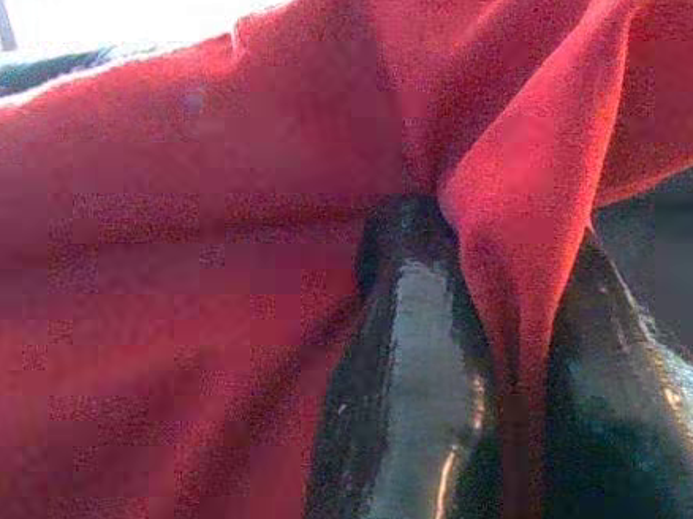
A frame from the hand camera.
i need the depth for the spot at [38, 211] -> 9.3 cm
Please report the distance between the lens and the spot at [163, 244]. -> 10.1 cm
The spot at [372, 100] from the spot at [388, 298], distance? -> 3.5 cm
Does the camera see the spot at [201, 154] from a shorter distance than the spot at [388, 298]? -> no
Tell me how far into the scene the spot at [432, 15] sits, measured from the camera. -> 7.8 cm
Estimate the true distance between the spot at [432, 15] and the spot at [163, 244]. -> 5.3 cm
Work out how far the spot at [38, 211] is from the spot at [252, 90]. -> 3.5 cm
